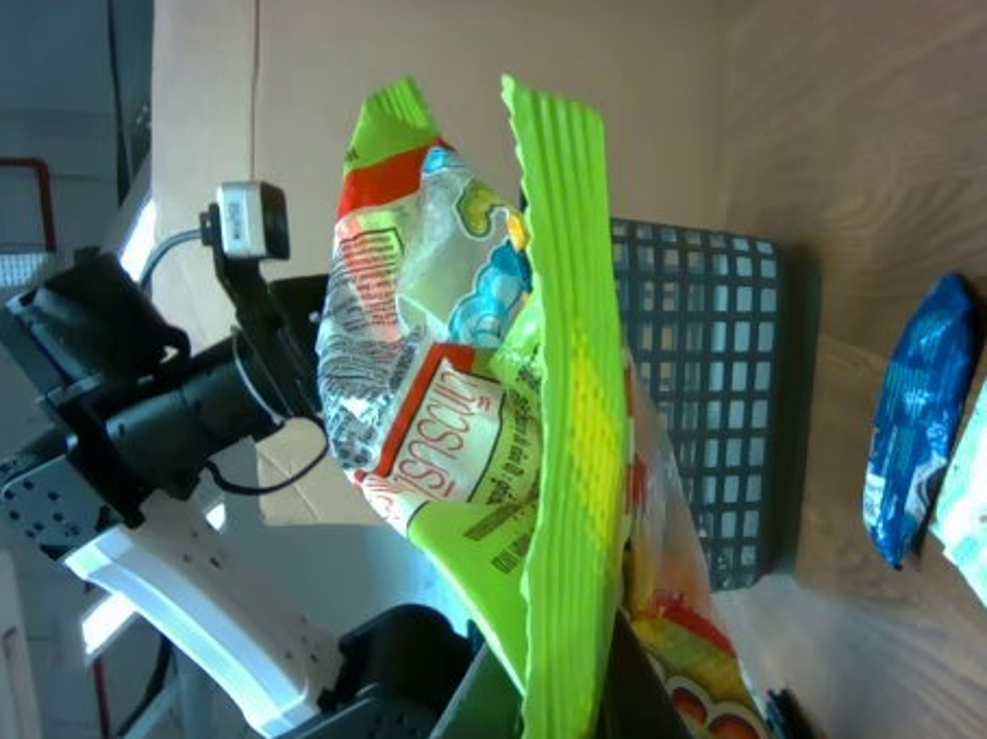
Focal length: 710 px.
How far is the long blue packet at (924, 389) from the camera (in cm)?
46.5
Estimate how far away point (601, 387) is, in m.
0.08
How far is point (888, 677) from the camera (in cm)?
51.4
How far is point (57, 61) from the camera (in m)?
3.08
